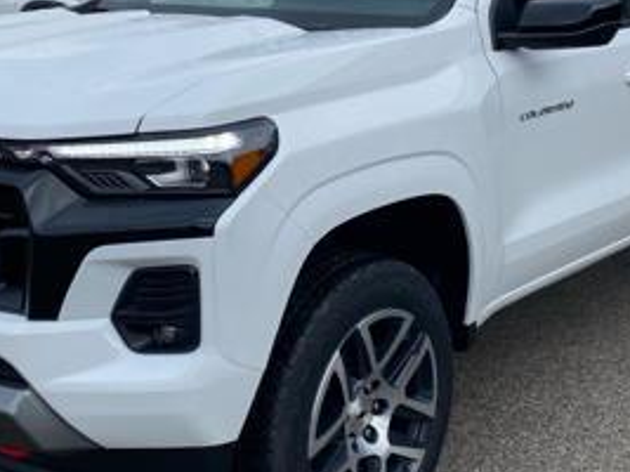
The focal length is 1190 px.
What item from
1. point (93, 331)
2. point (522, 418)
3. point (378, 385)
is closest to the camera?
point (93, 331)

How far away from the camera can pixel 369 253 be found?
10.1ft

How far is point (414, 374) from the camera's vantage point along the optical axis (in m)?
3.28

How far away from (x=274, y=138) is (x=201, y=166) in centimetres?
20

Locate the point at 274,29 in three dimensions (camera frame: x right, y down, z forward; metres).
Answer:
(-0.11, -0.59, 3.36)

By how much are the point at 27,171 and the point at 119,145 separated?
215 mm

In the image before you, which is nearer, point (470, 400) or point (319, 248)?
point (319, 248)

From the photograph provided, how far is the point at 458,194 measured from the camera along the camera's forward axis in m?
3.27

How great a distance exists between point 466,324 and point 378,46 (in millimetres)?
887

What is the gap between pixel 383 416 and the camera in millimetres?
3205

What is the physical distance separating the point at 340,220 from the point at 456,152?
55 cm

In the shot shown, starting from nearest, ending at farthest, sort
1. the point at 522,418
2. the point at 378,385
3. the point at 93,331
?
the point at 93,331, the point at 378,385, the point at 522,418

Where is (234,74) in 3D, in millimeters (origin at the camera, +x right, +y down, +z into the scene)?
(-187, -376, 2742)

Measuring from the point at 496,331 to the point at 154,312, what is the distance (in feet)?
9.29

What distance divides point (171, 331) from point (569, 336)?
289 cm

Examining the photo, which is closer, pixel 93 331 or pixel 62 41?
pixel 93 331

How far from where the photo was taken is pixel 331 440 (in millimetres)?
3059

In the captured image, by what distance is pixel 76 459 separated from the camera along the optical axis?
8.63ft

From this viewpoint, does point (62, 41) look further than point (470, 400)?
No

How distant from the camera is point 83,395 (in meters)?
2.55

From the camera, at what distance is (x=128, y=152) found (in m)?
2.55

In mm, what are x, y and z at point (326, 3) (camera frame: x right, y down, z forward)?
(37, -737, 3740)

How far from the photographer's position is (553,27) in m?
3.39
